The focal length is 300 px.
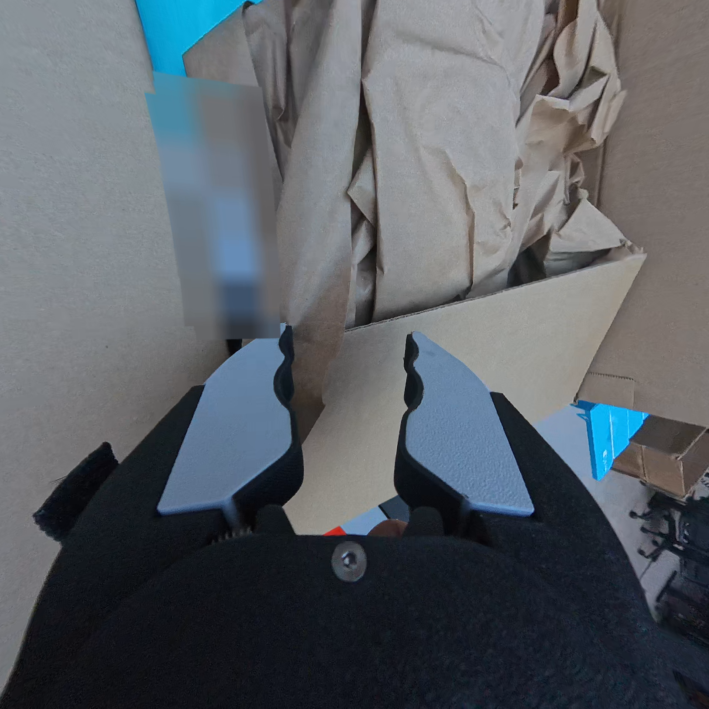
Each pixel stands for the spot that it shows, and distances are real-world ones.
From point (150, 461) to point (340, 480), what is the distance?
150mm

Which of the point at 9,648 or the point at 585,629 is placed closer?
the point at 585,629

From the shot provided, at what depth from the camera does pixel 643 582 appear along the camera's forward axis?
3772 millimetres

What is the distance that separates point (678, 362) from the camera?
0.928ft

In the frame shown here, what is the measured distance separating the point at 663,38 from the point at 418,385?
1.237ft

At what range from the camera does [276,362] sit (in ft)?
0.332

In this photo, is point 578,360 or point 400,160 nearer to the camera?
point 400,160

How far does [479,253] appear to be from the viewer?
0.643 ft

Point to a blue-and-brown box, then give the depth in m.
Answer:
[624, 439], 0.429 m

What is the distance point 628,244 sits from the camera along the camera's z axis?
262mm

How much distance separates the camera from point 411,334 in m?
0.119

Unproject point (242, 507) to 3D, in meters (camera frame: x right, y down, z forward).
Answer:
(-0.024, 0.032, 0.062)

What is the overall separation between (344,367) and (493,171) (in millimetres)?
149

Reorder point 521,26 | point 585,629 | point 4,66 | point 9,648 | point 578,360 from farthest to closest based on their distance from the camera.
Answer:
point 578,360
point 521,26
point 9,648
point 4,66
point 585,629

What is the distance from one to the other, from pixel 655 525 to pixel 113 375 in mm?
5321

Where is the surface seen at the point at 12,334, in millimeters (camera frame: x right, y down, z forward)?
(-141, -8, 123)

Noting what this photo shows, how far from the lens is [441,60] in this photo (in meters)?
0.148

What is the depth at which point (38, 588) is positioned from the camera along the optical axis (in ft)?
0.479
